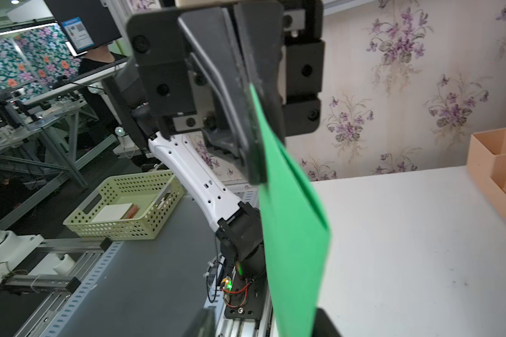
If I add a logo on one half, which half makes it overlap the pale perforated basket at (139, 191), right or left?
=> left
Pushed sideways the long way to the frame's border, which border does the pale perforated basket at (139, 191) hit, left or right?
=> right
